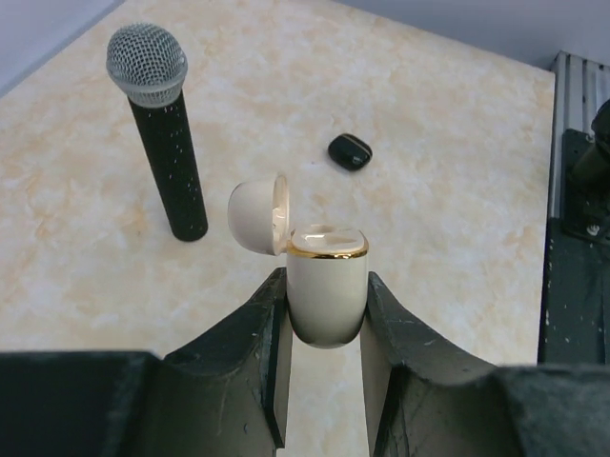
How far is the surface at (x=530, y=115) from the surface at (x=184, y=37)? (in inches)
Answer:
22in
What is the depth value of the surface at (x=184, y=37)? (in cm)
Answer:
64cm
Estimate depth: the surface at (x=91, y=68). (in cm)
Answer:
59cm
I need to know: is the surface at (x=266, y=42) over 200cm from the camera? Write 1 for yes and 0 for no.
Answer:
0
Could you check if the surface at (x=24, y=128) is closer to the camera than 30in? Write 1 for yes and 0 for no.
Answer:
1
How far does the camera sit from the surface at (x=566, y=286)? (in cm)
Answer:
46cm
